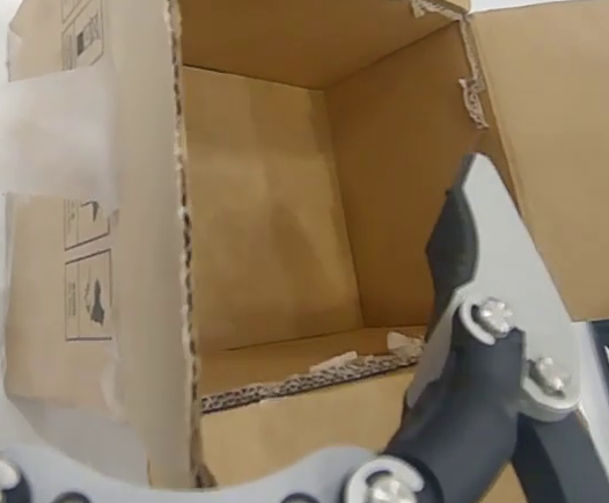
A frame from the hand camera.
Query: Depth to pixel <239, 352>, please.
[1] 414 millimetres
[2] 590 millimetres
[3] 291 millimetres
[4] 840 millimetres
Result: [1] 414 millimetres
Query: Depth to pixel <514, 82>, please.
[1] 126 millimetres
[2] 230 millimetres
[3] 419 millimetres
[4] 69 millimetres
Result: [3] 419 millimetres
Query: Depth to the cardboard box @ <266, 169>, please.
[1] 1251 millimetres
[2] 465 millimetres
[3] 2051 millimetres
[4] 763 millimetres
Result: [2] 465 millimetres
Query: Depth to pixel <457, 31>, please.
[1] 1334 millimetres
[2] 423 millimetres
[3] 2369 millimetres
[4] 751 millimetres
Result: [2] 423 millimetres
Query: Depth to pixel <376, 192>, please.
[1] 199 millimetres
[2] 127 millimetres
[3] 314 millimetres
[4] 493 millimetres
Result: [4] 493 millimetres
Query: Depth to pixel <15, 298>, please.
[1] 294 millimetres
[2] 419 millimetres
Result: [1] 294 millimetres
